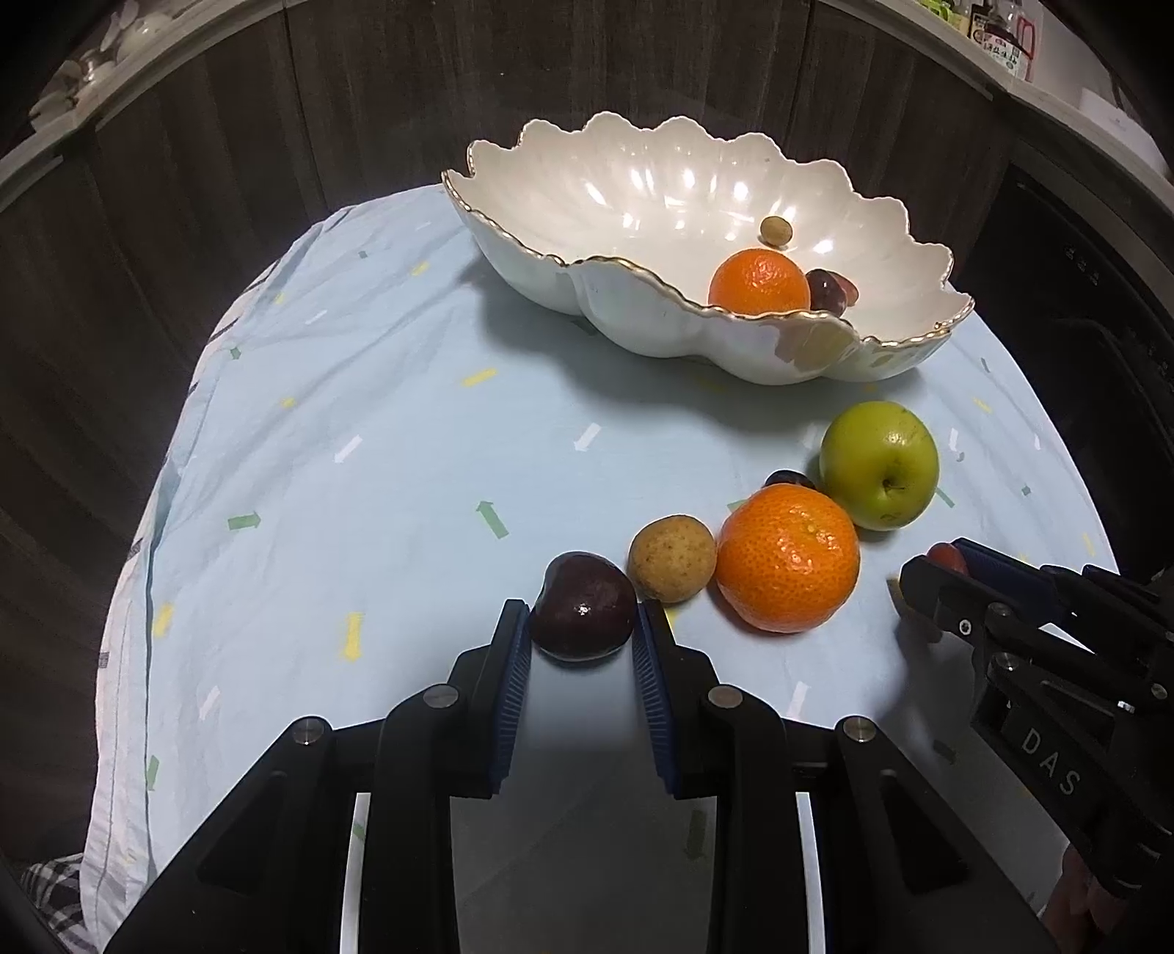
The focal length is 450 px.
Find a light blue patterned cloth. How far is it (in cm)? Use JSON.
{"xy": [393, 442], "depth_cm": 16.5}
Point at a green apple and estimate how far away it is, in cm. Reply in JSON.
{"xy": [878, 455], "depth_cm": 12.7}
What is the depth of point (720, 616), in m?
0.135
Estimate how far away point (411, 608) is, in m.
0.132
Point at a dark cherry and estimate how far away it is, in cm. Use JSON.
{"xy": [585, 607], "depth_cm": 10.9}
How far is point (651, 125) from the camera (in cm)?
39.4
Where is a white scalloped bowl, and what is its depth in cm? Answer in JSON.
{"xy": [613, 223], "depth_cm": 26.1}
